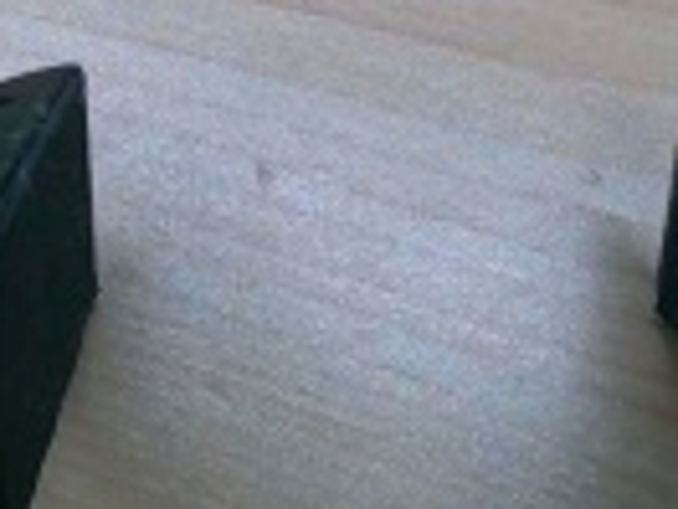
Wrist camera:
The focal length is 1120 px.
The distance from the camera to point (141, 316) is 10.9 centimeters.
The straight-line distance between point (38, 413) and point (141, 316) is 3.0 centimeters.
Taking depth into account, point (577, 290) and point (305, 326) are 2.7 centimeters apart.
